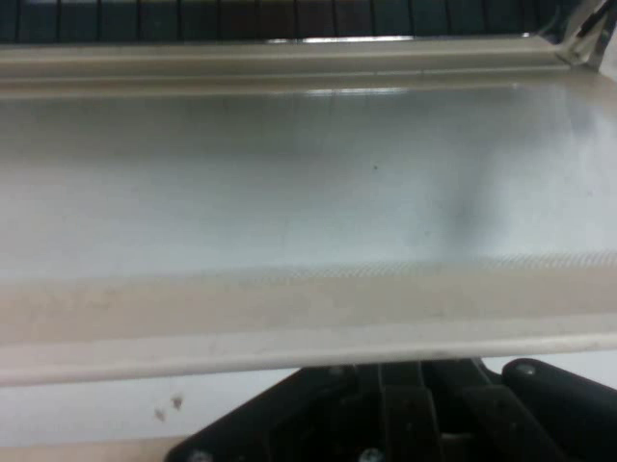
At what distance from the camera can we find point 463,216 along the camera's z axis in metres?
0.39

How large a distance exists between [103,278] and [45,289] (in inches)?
1.34

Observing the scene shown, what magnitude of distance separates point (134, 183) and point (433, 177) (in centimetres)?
19.8

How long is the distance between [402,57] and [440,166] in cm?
7.7

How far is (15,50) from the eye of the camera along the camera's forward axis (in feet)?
1.18

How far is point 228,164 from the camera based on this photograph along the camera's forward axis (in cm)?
38.7

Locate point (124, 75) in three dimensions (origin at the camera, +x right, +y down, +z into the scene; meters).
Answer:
(-0.123, -0.104, 0.393)

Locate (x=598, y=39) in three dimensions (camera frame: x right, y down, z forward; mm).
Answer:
(182, -120, 371)

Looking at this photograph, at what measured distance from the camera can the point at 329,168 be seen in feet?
1.28

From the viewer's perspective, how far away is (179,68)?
38.7 centimetres

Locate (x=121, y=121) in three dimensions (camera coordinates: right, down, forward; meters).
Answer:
(-0.125, -0.073, 0.391)

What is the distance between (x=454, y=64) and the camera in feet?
1.30

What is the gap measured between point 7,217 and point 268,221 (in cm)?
16.4

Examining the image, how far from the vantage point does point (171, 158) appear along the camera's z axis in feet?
1.27

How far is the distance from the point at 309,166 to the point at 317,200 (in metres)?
0.03

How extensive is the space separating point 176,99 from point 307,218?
12.1 cm

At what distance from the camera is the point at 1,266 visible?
364 millimetres

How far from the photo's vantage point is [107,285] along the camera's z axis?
0.36m
